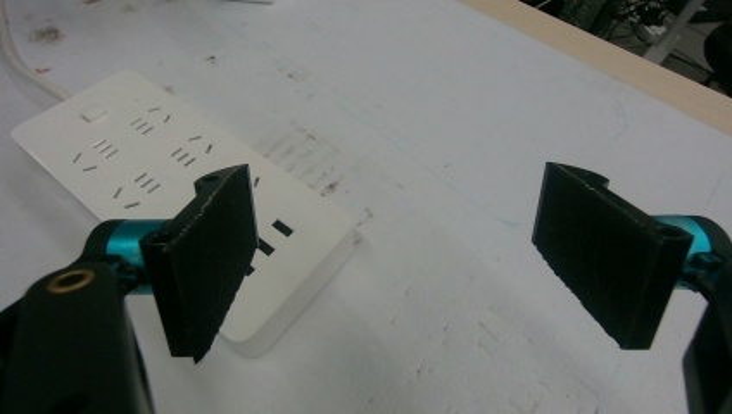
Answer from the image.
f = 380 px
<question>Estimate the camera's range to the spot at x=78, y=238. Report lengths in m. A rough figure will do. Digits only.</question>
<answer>0.23</answer>
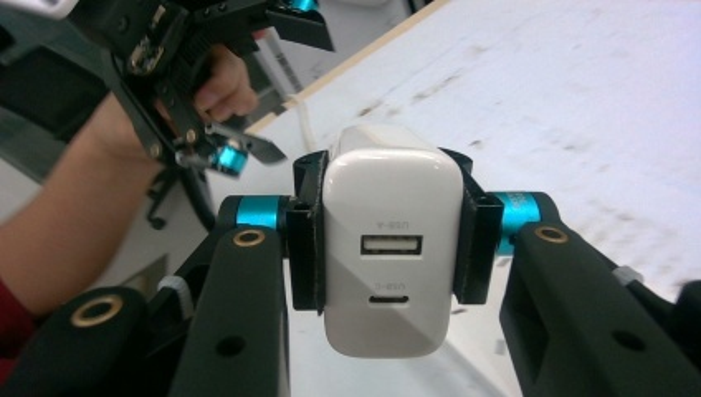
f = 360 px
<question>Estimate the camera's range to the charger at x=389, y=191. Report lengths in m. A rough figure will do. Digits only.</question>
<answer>0.09</answer>
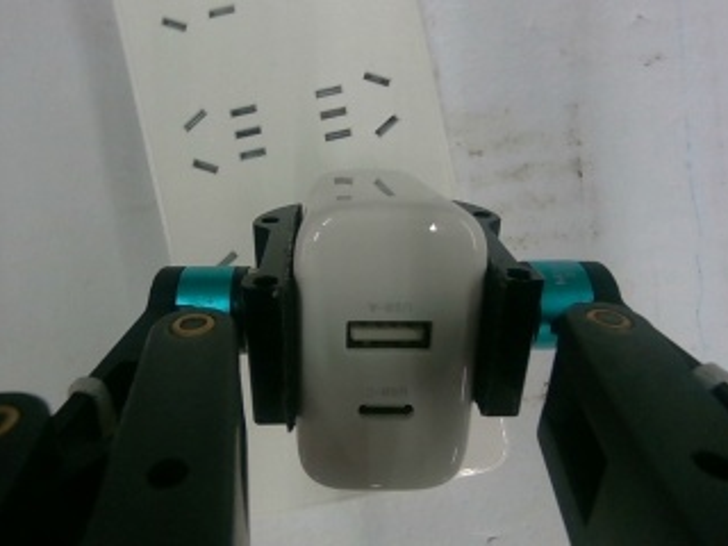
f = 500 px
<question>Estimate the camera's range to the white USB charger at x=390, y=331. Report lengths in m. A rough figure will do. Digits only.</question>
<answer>0.09</answer>
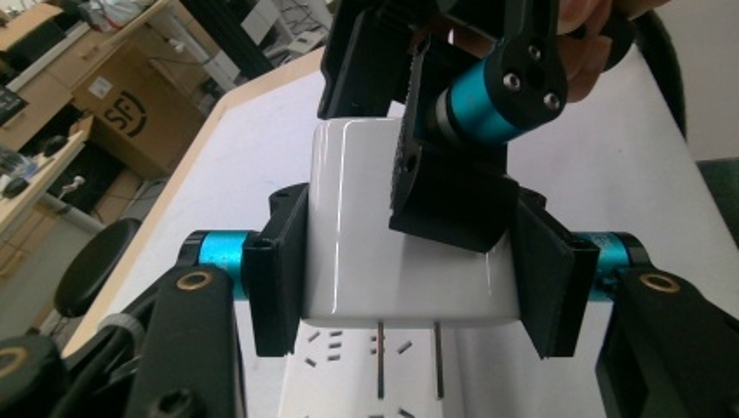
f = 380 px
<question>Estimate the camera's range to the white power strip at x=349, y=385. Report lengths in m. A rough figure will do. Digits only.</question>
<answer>0.18</answer>
